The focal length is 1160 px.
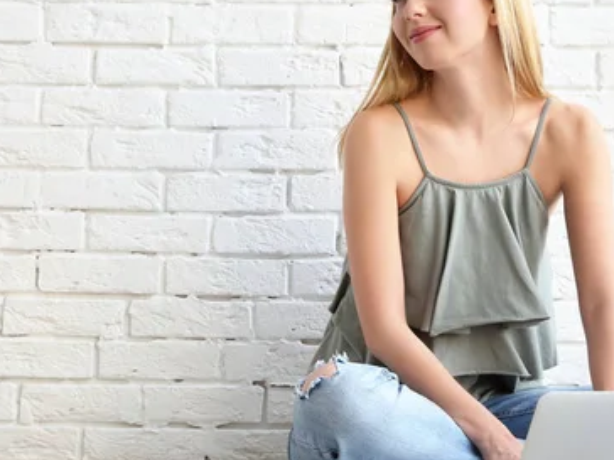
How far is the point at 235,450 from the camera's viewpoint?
2461 mm

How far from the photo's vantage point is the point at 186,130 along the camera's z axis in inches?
98.0

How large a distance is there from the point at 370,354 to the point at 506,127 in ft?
1.57

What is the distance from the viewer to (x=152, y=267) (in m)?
2.49

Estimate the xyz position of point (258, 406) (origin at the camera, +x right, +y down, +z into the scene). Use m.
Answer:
(-0.10, 0.37, 2.46)

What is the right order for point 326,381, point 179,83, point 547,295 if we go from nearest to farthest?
point 326,381 < point 547,295 < point 179,83

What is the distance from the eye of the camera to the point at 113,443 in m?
2.48

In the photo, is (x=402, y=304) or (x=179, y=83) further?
(x=179, y=83)

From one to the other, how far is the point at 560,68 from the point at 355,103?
44 centimetres

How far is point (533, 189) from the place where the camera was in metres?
2.04

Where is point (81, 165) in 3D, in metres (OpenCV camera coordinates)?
(-0.48, -0.14, 2.50)

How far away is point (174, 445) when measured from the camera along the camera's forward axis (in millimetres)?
2463

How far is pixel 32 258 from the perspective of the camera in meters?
2.50

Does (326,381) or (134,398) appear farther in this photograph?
(134,398)

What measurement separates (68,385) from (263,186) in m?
0.59

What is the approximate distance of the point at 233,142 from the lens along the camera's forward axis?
8.13 feet

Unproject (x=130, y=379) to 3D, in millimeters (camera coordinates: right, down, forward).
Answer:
(-371, 317, 2480)

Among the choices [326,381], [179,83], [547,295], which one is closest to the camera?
[326,381]

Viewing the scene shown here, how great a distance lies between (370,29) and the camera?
2462 mm

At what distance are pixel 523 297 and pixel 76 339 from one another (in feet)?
3.26

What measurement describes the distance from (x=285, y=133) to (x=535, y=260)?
2.17ft

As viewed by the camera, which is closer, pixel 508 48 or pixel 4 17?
pixel 508 48

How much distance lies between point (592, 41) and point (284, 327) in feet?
2.92
